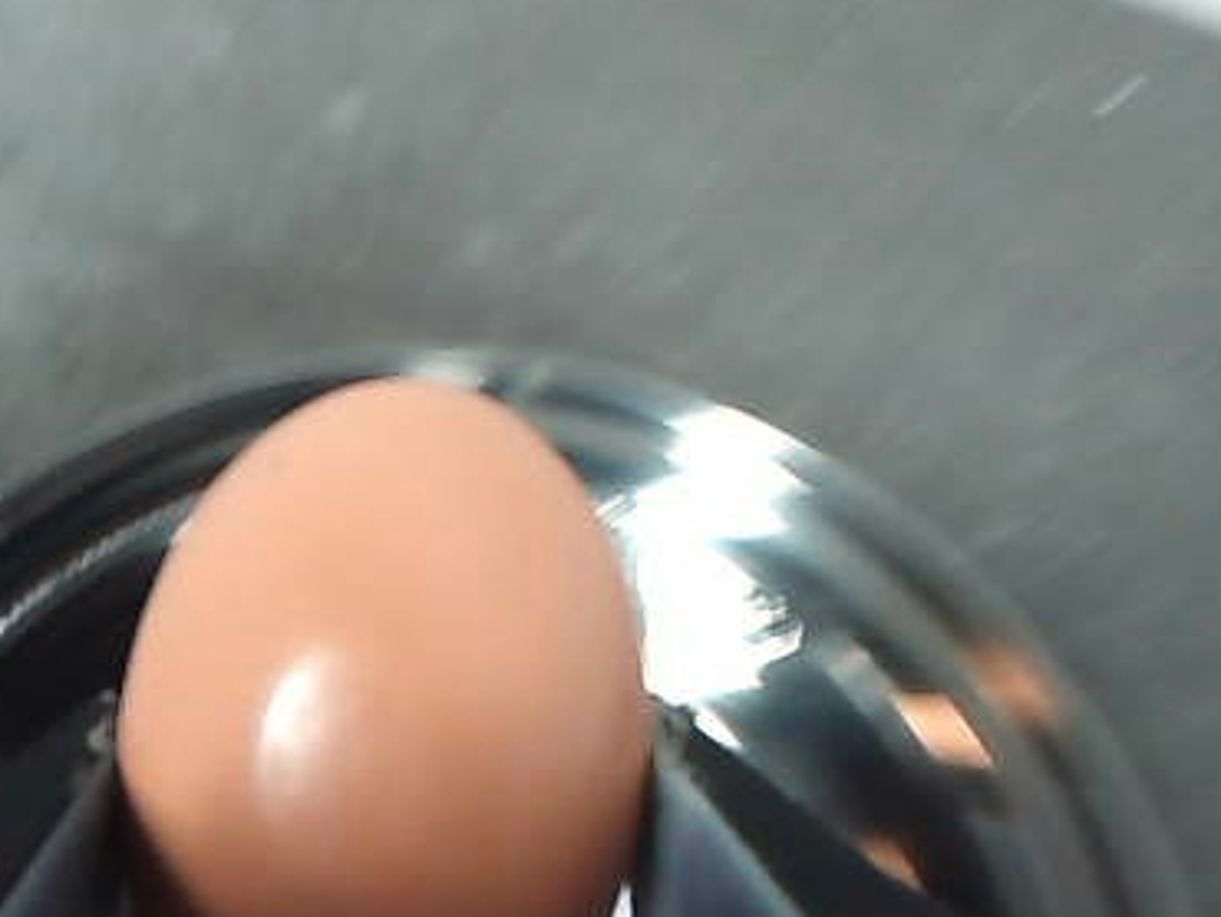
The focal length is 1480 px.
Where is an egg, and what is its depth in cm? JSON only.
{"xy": [381, 733], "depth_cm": 10.1}
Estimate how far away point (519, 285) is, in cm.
46.3
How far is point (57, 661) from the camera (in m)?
0.287
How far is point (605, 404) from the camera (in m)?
0.271
